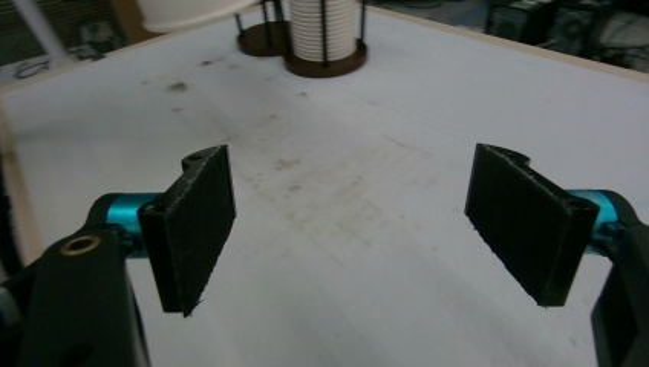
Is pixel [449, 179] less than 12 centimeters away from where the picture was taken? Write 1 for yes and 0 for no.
0

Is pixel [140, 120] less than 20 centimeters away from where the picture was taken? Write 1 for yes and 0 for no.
0

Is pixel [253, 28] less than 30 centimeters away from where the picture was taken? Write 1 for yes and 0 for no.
0

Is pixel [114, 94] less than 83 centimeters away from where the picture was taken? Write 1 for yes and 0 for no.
1

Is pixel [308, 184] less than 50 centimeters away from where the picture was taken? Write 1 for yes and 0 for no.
1

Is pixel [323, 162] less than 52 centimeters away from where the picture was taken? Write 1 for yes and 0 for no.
1

